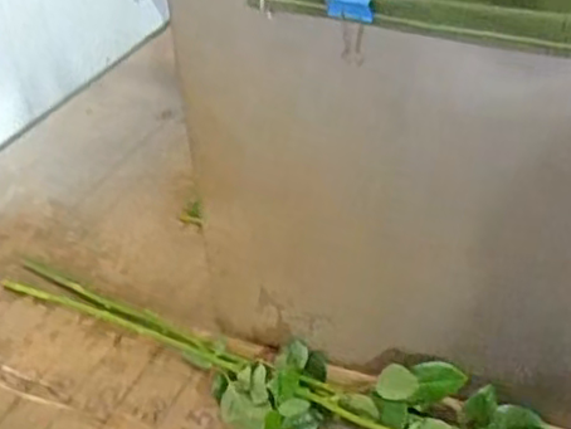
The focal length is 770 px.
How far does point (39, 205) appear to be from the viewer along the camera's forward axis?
3.376 feet

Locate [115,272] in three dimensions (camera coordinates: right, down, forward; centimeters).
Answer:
(-20.4, 7.1, 93.2)

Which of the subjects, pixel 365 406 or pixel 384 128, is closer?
pixel 384 128

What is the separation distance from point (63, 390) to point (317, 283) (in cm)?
27.8

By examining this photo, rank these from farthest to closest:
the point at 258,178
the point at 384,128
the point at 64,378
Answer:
the point at 64,378, the point at 258,178, the point at 384,128

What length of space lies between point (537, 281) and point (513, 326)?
0.181 feet

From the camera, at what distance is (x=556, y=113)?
54.0 centimetres

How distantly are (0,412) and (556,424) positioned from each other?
533mm

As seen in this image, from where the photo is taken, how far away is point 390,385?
0.70 meters

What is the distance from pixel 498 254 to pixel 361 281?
132 mm

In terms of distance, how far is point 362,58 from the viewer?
0.57 metres

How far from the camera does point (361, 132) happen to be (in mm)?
622

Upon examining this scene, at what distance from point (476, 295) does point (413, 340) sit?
83 millimetres

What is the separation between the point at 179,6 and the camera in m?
0.60

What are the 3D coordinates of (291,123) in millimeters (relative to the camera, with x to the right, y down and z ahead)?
(5, -74, 643)

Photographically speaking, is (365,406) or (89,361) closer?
(365,406)

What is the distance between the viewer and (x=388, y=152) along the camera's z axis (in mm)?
626

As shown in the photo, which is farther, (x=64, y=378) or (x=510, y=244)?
(x=64, y=378)

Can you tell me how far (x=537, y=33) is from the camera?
1.624 ft

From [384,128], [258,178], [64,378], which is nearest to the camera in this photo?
[384,128]

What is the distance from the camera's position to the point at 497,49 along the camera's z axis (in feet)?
1.68

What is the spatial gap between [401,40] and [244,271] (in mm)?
305

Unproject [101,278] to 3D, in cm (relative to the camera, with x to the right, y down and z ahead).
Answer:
(-21.8, 7.7, 91.9)
